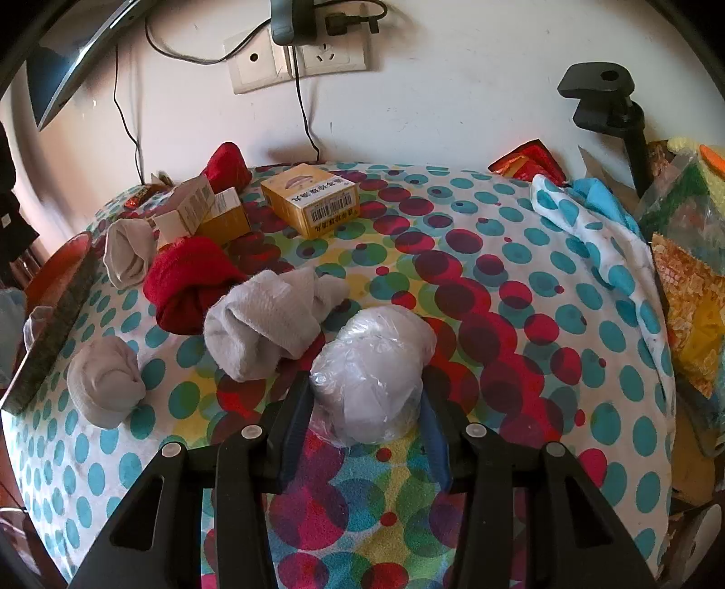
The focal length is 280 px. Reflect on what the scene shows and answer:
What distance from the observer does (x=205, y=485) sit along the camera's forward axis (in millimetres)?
61

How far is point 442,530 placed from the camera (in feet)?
0.267

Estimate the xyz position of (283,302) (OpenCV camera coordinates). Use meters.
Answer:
(-0.033, -0.002, 0.115)

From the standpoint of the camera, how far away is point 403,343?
4.07 inches

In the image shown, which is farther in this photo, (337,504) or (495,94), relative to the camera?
(495,94)

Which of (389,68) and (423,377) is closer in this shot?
(423,377)

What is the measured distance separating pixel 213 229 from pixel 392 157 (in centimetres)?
21.1

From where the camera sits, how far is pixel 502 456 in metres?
0.061

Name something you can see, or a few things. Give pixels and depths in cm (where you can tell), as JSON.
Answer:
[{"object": "red sock", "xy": [190, 280], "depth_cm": 13.4}, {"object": "rolled grey sock", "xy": [103, 380]}, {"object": "black clamp", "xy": [602, 91]}, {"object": "wall sockets", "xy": [326, 56]}]

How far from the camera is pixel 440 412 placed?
0.084 meters

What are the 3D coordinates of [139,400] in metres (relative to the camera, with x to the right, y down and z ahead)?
(-0.135, 0.057, 0.122)

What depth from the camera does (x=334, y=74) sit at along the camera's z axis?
0.220 m

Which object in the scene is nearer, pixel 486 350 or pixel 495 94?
pixel 486 350

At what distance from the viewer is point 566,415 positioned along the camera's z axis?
10.2cm

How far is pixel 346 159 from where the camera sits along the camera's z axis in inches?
11.96

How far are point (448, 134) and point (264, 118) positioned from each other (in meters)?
0.221

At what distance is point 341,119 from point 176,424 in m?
0.323

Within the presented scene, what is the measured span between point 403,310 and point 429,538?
9.8 centimetres
